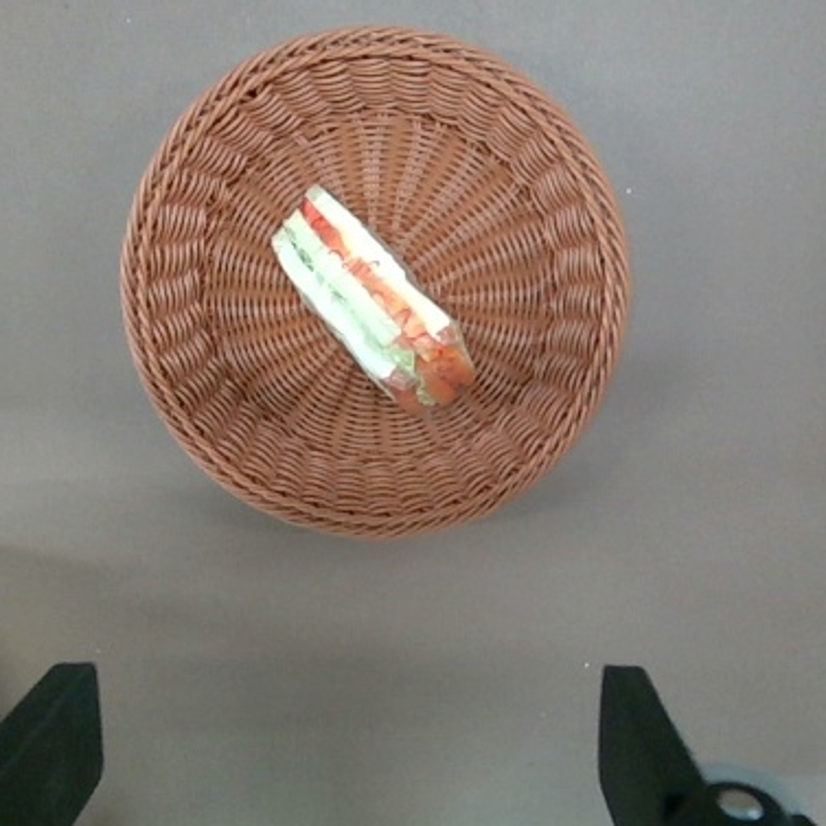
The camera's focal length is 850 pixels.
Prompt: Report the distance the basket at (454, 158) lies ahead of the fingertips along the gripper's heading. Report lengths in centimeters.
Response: 38.3 cm ahead.

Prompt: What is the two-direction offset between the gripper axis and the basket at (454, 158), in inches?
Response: Go 1.4 in right and 5.6 in up.

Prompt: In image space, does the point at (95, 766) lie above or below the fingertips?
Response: The point at (95, 766) appears below the fingertips in the photo.

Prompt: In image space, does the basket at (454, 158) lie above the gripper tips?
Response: Yes.

